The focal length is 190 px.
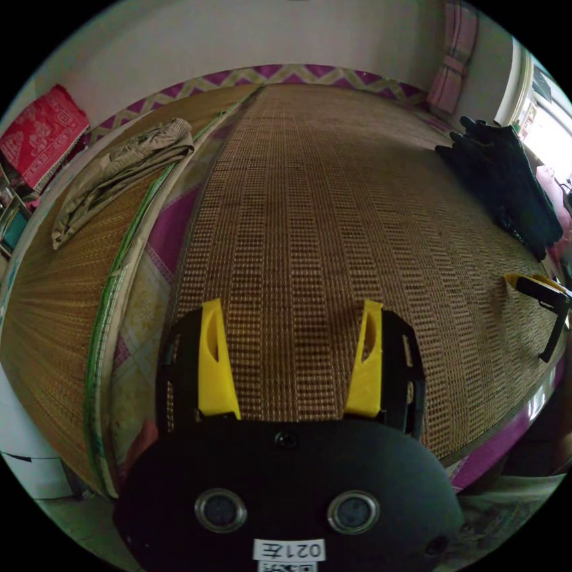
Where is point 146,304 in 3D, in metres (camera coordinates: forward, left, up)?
(0.173, 0.151, -0.018)

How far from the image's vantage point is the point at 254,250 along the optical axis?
18.4 centimetres

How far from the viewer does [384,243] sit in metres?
0.189

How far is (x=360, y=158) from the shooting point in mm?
273

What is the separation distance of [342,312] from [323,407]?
0.078m

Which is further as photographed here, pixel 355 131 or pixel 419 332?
pixel 355 131

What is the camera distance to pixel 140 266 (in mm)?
193

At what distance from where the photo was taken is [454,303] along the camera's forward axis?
0.509ft

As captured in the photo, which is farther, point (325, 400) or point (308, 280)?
point (308, 280)

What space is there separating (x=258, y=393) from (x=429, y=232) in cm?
26.5

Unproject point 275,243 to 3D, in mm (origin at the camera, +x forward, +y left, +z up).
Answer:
(188, 11, 43)

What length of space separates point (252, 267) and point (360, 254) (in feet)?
0.352

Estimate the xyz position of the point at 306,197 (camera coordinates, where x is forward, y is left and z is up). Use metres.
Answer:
(0.219, -0.024, 0.108)

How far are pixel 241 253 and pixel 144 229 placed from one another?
0.497 feet

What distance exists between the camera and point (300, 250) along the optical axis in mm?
183

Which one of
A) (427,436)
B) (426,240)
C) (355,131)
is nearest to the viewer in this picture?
(427,436)

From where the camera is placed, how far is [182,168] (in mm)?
271

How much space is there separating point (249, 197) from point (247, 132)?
9.47 inches

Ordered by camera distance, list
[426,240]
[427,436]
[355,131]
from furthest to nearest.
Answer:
[355,131]
[426,240]
[427,436]

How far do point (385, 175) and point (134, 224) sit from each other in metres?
0.375

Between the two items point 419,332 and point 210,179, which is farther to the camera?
point 210,179

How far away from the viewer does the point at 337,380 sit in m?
0.131

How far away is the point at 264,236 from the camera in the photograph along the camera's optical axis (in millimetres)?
192
